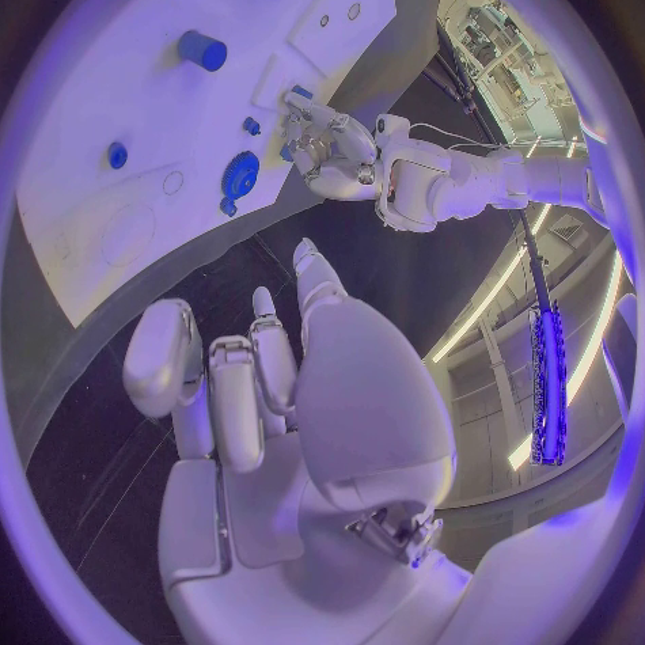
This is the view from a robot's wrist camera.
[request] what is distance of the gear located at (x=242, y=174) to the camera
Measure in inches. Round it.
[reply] 8 inches
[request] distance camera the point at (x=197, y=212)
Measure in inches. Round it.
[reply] 7 inches
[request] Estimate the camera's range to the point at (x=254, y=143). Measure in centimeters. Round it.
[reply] 19 centimeters
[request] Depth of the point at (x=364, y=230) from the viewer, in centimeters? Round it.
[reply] 95 centimeters
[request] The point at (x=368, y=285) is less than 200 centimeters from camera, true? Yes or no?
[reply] yes
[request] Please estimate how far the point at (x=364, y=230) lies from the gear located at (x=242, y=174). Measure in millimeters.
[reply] 865 millimeters
